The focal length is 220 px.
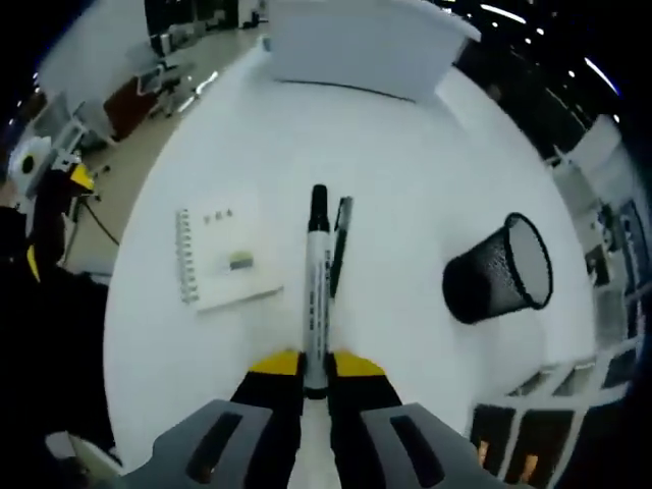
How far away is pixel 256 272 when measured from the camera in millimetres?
174

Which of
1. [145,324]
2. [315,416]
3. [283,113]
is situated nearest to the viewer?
[315,416]

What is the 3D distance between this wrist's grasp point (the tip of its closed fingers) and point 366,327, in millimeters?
58

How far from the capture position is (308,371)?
0.348 ft

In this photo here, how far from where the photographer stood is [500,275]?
0.125 m

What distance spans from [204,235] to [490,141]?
0.640 metres

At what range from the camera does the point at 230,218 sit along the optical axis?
19.0 centimetres

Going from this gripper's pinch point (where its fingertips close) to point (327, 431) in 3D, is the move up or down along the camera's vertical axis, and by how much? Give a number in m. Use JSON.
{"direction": "down", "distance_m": 0.084}

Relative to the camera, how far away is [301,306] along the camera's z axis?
17.9cm

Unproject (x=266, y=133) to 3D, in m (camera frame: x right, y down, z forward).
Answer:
(-0.074, -0.163, 0.261)

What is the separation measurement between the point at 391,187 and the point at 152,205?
11.58 inches

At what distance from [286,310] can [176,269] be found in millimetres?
116

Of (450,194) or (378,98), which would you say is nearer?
(450,194)

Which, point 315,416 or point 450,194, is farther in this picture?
point 450,194

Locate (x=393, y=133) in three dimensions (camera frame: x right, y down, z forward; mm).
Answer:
(117, -188, 293)

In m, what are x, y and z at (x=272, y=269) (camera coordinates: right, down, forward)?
(-0.039, 0.014, 0.177)

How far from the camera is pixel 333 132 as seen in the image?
0.274 meters

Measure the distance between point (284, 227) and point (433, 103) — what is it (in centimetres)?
50.5

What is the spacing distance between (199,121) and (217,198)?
0.200 metres

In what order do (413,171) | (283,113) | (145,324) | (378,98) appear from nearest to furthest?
(145,324), (413,171), (283,113), (378,98)

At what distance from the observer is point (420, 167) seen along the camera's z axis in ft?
0.876

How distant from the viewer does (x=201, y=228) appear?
0.181 m

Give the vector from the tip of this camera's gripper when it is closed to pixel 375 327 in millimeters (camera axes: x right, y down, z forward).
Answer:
(37, 11, 50)

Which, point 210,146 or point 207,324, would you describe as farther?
point 210,146

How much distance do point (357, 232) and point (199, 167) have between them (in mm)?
210

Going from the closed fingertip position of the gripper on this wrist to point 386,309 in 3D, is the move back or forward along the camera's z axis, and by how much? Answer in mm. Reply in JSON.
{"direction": "forward", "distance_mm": 57}

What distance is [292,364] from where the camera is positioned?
0.300 ft
